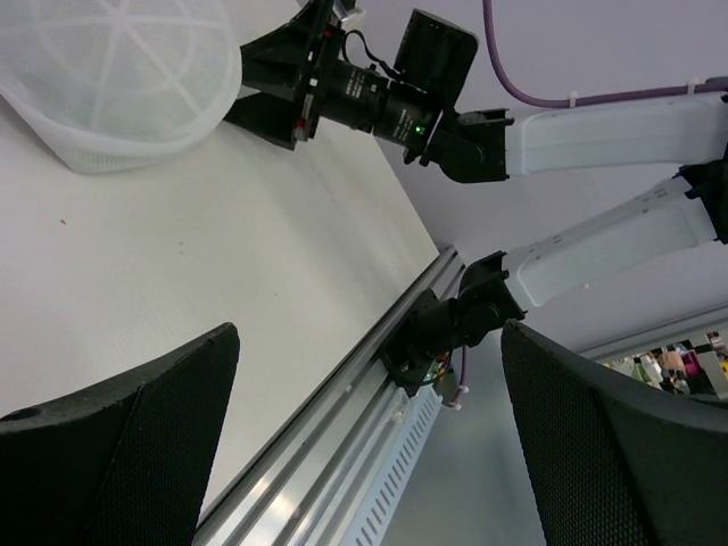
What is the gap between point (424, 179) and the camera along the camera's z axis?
82.8cm

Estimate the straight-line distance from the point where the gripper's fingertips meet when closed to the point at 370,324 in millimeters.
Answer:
379

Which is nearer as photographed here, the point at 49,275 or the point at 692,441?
the point at 692,441

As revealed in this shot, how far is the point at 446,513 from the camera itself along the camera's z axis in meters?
0.493

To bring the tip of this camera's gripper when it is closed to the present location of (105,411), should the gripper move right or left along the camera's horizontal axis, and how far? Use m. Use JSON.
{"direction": "left", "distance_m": 0.044}

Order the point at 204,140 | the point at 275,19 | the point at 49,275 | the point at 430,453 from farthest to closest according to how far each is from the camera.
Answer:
the point at 275,19, the point at 430,453, the point at 204,140, the point at 49,275

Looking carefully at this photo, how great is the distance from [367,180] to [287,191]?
206 millimetres

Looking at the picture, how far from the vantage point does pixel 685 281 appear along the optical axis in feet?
2.368

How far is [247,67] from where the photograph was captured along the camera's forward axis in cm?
38.6

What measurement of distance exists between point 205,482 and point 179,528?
0.65 inches

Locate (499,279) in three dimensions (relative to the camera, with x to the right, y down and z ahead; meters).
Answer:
(0.140, 0.004, 0.482)

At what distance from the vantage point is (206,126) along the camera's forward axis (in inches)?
12.69

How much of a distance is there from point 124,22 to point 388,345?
38.1 centimetres

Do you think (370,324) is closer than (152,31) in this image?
No

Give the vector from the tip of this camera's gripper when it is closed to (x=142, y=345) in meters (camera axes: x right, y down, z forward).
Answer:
(-0.150, 0.028, 0.147)

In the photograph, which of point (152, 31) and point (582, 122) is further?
point (582, 122)

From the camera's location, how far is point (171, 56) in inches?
11.51

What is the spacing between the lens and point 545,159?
1.326 ft

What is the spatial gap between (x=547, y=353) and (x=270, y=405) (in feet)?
0.957

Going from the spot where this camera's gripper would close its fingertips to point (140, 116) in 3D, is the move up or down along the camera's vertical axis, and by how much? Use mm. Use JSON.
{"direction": "up", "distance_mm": 124}

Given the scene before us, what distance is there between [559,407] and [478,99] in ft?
2.359

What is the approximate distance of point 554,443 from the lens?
10.6 cm

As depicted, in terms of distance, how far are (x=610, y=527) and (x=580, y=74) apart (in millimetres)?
736

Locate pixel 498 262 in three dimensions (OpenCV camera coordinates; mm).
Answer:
(147, -15, 509)

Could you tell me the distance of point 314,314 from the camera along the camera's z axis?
17.74 inches

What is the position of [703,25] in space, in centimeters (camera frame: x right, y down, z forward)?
(44.8, -33.6, 59.5)

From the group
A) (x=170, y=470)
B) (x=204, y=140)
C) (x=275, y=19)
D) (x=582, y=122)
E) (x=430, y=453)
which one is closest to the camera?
(x=170, y=470)
